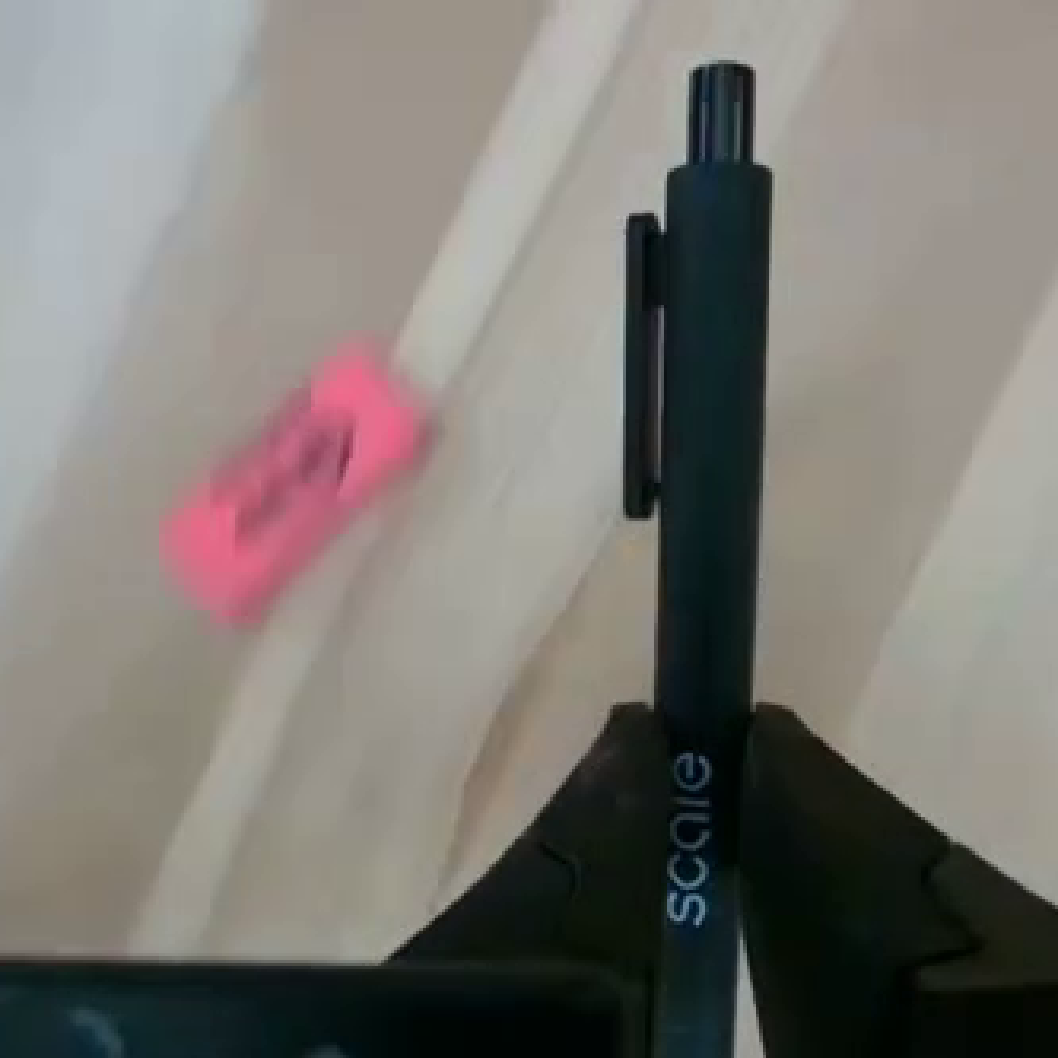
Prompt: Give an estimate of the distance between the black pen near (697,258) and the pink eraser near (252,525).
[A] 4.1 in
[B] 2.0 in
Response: A

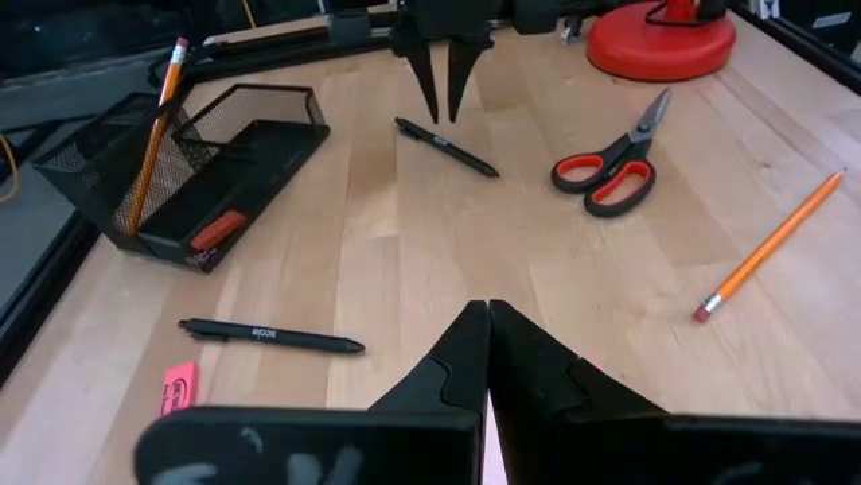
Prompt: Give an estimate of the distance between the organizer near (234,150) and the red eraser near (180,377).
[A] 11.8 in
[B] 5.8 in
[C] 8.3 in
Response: C

